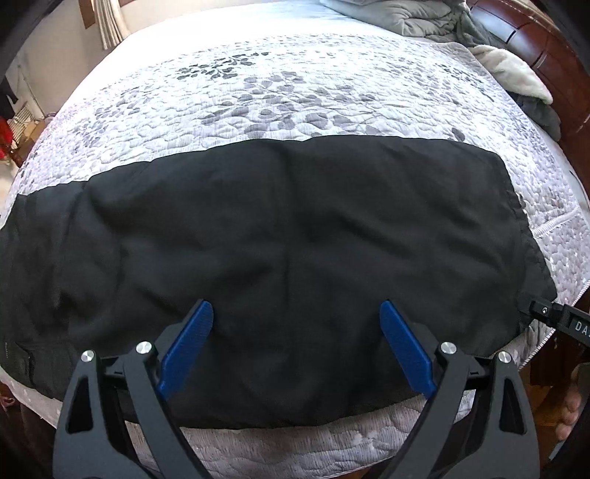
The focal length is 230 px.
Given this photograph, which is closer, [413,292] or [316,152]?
[413,292]

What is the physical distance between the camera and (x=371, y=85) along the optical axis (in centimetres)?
27.2

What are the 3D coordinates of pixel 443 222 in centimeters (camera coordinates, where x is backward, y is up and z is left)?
(-14.3, 1.6, -10.9)

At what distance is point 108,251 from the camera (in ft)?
0.406

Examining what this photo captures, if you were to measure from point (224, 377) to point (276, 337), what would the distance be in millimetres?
39

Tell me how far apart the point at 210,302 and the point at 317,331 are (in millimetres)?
61

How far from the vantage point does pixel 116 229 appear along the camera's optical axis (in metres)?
0.133

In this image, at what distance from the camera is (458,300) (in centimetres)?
12.1

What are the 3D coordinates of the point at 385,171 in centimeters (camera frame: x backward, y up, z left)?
(-15.0, 5.3, -6.5)

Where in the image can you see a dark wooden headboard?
(545, 44)

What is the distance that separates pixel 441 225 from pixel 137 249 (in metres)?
0.217

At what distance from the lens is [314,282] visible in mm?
126

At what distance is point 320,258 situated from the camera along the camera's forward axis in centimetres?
13.1

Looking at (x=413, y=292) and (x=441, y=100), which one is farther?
(x=441, y=100)

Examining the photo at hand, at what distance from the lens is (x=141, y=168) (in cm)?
15.8

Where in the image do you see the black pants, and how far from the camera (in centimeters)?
[280, 265], 12.8 centimeters

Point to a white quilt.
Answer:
(295, 92)

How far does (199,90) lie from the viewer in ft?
0.889

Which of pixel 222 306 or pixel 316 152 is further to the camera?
pixel 316 152

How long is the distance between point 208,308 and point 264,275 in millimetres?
37
